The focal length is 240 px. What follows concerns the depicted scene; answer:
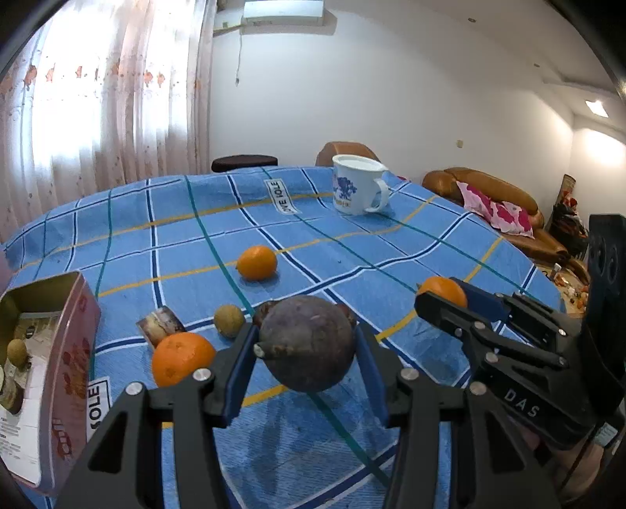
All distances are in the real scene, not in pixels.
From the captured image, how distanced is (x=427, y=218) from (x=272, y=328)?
1.222 feet

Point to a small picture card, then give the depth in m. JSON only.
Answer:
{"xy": [160, 323], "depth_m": 0.142}

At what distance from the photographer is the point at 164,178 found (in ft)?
1.173

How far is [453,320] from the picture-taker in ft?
0.382

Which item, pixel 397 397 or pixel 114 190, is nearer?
pixel 397 397

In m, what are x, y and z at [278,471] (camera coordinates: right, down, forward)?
(-0.015, 0.112, 0.095)

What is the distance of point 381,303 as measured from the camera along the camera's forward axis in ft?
0.720

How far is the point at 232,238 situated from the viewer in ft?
1.015

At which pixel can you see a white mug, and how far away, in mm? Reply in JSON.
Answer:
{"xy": [358, 188], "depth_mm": 394}

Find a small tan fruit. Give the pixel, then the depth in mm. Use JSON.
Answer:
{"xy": [230, 321], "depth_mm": 170}

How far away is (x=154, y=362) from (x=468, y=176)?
2909 mm

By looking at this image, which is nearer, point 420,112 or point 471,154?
point 420,112

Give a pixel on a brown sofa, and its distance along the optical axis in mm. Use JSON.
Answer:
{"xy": [489, 192], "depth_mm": 2018}

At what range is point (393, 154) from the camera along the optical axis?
2278 millimetres

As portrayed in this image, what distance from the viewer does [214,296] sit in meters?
0.214

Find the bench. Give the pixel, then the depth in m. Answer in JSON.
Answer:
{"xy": [313, 243], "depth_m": 0.311}

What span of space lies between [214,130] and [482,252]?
261.6 cm

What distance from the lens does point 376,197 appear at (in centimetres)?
40.4

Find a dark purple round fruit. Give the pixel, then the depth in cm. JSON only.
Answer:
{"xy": [307, 345], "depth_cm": 9.7}

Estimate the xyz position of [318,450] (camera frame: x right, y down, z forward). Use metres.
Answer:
(0.007, 0.106, 0.109)

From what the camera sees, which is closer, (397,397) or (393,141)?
(397,397)

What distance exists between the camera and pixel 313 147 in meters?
2.256

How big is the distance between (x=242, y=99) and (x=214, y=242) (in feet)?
7.957
